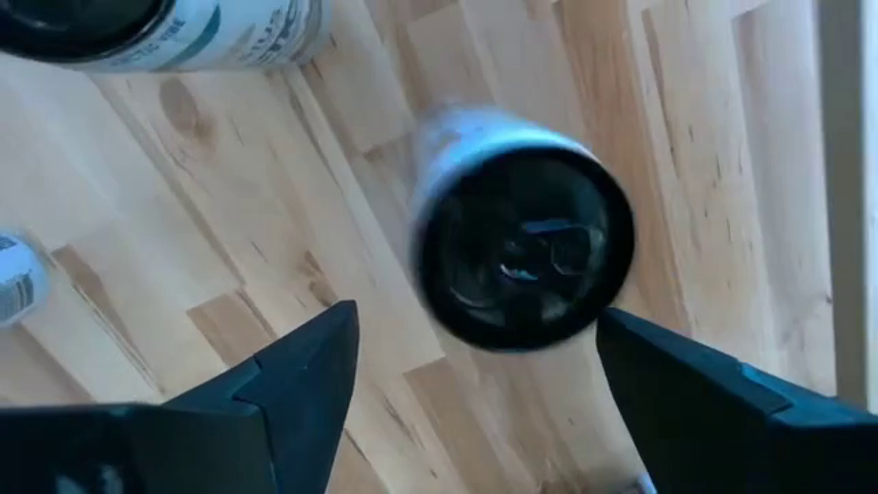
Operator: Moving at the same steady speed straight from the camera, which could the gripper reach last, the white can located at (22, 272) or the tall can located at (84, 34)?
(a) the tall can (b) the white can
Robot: b
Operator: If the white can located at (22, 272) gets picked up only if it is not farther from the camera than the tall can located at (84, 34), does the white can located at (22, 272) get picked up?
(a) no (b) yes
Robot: a
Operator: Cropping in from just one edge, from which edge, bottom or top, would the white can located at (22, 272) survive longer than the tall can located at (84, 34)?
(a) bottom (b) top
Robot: b
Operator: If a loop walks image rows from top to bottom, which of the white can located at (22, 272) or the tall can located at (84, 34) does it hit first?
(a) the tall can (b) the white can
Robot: a
